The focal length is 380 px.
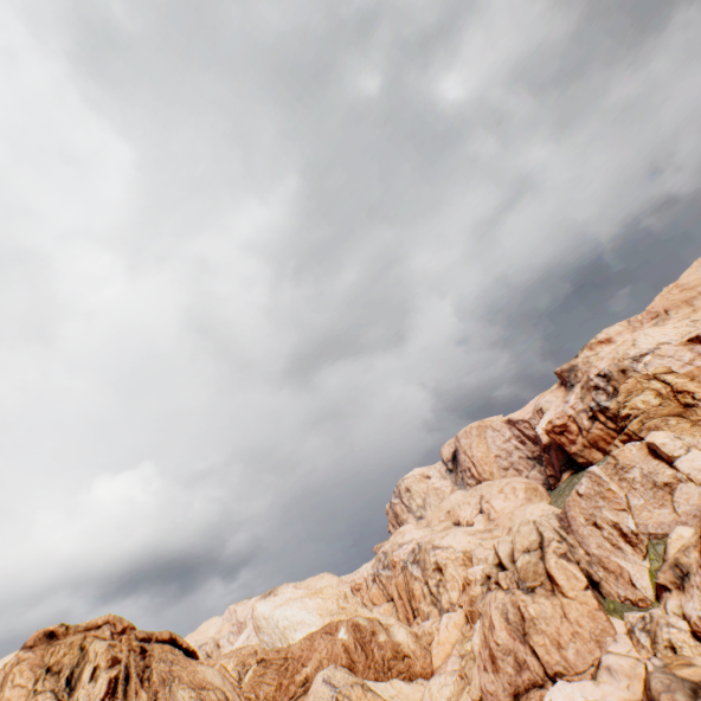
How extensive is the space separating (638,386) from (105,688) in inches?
2049

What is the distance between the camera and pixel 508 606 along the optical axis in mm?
28935

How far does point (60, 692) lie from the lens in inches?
1239

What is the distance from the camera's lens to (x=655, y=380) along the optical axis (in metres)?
31.6

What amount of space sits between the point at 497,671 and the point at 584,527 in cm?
1225

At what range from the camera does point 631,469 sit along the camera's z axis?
29.0 meters

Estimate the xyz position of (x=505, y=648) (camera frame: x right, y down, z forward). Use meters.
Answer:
(11.15, 21.45, 27.13)

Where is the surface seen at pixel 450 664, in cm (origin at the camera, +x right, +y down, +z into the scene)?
(1350, 4228, 5073)

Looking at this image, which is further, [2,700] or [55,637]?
[55,637]

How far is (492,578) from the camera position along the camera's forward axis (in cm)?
3276

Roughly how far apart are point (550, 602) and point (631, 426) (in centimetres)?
1546

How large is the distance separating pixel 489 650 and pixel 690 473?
19.3 m

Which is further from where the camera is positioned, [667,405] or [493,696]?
[667,405]

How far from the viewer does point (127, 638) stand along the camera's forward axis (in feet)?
138

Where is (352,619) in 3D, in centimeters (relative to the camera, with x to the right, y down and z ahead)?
(29, 3588, 5037)

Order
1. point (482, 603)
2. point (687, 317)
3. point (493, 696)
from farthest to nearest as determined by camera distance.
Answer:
point (687, 317), point (482, 603), point (493, 696)

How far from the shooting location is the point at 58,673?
3296 centimetres

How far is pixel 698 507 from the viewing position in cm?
2450

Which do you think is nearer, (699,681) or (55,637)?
(699,681)

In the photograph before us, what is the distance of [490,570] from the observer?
33.6 m

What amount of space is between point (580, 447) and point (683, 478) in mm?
60247

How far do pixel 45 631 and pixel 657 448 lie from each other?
58186mm

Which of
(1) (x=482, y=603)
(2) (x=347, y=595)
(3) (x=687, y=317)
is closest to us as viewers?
(1) (x=482, y=603)
